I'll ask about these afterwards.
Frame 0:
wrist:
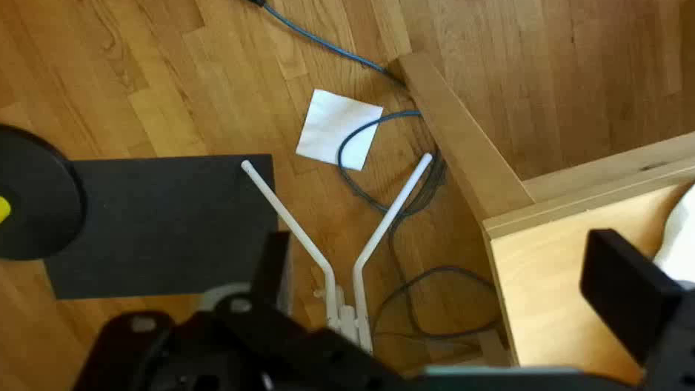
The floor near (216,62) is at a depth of 1170mm.
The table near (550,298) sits 568mm from the camera.
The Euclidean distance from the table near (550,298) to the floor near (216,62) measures 874mm.
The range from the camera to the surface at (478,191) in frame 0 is 598mm.
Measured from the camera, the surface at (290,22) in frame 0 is 1144mm away.
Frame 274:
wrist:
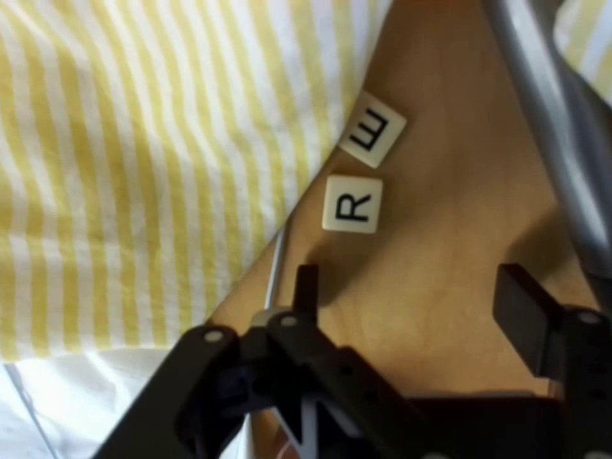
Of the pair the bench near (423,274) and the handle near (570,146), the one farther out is the bench.
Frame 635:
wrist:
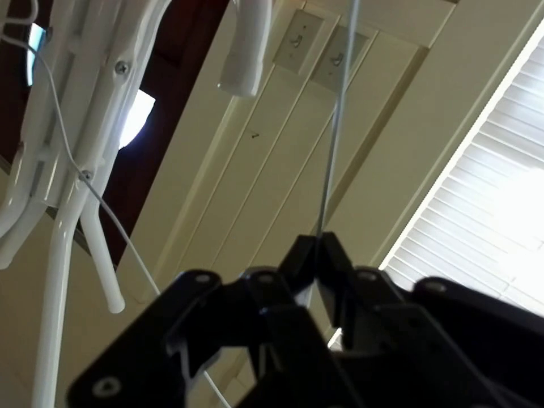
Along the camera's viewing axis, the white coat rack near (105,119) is 281mm out.
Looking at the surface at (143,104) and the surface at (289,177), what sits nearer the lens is the surface at (289,177).
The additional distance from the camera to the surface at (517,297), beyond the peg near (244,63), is 527mm.
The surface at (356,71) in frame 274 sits 116mm from the camera.
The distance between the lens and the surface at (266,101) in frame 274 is 121mm.
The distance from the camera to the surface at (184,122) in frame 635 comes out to 1001mm.
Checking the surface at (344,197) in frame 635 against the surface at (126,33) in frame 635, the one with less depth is the surface at (126,33) in frame 635.
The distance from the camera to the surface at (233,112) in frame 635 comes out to 947mm.
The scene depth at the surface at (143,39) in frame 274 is 121mm.
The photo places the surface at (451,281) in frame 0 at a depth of 1497mm.
